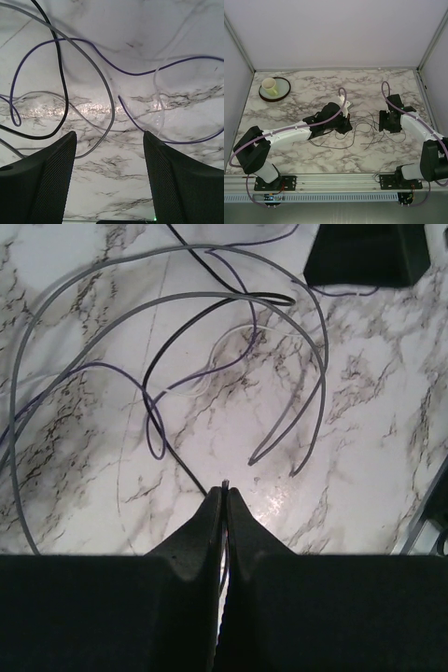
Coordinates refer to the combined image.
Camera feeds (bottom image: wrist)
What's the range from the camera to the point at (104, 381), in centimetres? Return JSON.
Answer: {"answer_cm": 24}
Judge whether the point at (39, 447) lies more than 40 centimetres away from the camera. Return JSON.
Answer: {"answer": false}
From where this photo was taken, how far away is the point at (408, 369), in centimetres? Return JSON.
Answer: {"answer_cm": 33}
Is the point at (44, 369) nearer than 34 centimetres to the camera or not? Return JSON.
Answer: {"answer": true}
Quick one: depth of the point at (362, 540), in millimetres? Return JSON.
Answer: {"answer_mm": 301}
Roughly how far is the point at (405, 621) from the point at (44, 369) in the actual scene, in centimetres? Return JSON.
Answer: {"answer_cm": 24}
